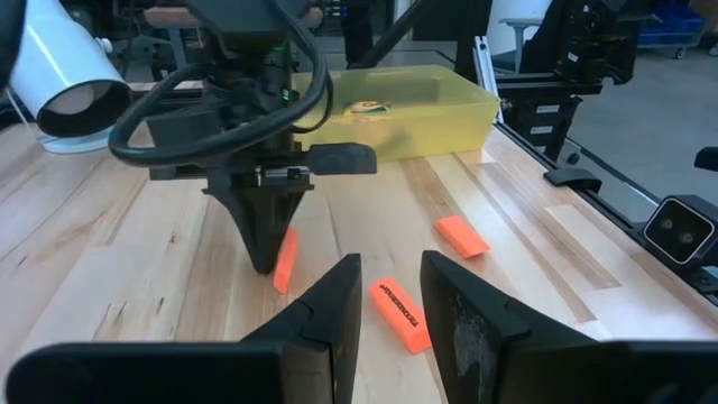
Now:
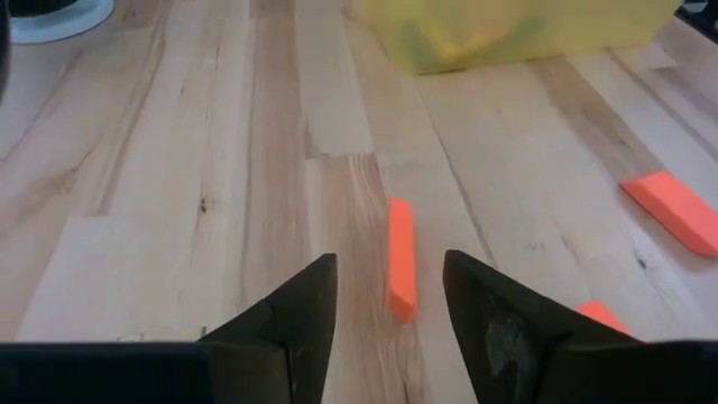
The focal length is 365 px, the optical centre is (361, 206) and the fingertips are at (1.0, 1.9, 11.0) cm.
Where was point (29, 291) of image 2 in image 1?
[58, 283]
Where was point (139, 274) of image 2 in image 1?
[127, 274]
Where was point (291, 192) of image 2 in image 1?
[228, 232]
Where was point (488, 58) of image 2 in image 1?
[375, 159]
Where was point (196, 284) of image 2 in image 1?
[161, 279]
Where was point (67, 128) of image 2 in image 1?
[91, 200]
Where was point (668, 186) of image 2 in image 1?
[455, 223]
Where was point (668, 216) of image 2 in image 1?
[451, 238]
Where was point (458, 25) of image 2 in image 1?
[349, 138]
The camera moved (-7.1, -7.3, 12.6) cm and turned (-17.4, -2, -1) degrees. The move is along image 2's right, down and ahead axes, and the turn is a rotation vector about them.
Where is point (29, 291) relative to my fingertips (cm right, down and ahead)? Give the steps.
In image 1: (58, 283)
Lens distortion: small
With the camera's turn undone = (58, 283) rotated by (17.4, 2, 1) degrees = (83, 165)
Shift in y = 165 - 291 = -126 px
Pixels from centre = 165 - 206 = -41 px
Depth = (focal length * move down - pixels from centre * move ahead) / shift = (365 * (-7.3) - (-41) * 12.6) / (-126) = (-2664.5 - (-516.6)) / (-126) = -2147.9 / (-126) = 17.0 cm
Right of the camera ≈ -15.7 cm
Down from the camera ≈ 4.0 cm
Offset = (right, down, depth) - fingertips = (-15.7, 4.0, 17.0) - (1.0, 1.9, 11.0) = (-16.7, 2.1, 6.0) cm
Between the fingers? no
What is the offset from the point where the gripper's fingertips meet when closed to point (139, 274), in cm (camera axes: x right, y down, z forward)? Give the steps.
In image 1: (127, 274)
Lens distortion: small
With the camera's turn undone = (127, 274) rotated by (17.4, 2, 1) degrees = (146, 158)
Shift in y = 158 - 274 = -116 px
Pixels from centre = 158 - 206 = -48 px
Depth = (focal length * move down - pixels from centre * move ahead) / shift = (365 * (-7.3) - (-48) * 12.6) / (-116) = (-2664.5 - (-604.8)) / (-116) = -2059.7 / (-116) = 17.8 cm
Right of the camera = (x - centre x) * depth / focal length = (139 - 361) * 17.8 / 365 = -10.8 cm
Down from the camera = (y - centre y) * depth / focal length = (274 - 206) * 17.8 / 365 = 3.3 cm
Offset = (right, down, depth) - fingertips = (-10.8, 3.3, 17.8) - (1.0, 1.9, 11.0) = (-11.8, 1.4, 6.8) cm
Between the fingers? no
